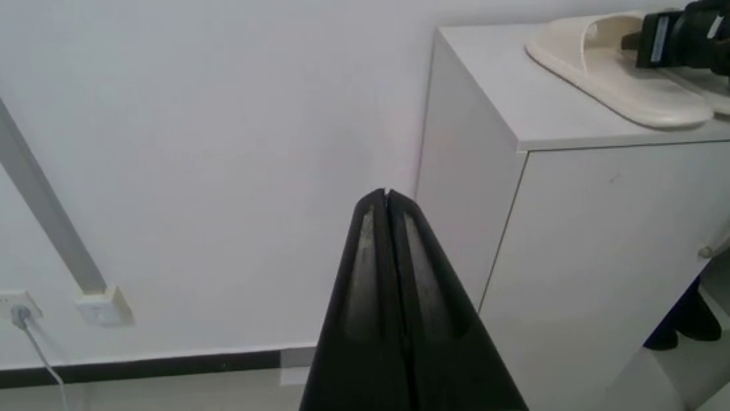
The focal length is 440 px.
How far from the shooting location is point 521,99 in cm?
32.3

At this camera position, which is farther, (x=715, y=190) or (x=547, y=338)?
(x=547, y=338)

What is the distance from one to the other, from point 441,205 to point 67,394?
72.3cm

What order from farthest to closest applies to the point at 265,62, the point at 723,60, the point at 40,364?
the point at 40,364 → the point at 265,62 → the point at 723,60

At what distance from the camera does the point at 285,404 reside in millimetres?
744

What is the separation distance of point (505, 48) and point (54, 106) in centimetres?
46.2

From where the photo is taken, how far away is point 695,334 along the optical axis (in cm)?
57.3

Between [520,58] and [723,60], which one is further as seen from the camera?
[520,58]

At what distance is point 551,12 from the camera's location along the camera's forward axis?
1.587 feet

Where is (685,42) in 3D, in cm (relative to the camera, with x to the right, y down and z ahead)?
(21.8, -11.1, 30.6)

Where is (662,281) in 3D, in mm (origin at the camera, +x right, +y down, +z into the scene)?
(285, 73, 422)

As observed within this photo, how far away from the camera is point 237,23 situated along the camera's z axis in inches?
17.19

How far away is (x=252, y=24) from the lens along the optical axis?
0.440 m

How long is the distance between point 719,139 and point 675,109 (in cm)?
5.5

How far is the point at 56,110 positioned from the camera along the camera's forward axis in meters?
0.456

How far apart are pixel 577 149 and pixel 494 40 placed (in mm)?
176

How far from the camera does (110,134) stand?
480 mm

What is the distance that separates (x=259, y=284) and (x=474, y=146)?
41.8 centimetres

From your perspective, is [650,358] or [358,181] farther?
[650,358]

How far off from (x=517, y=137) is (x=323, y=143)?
0.933ft

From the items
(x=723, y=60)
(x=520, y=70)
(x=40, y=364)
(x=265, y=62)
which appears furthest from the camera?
(x=40, y=364)

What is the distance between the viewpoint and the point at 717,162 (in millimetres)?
332

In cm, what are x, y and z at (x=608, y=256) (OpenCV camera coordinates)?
(21.0, 4.4, 38.1)
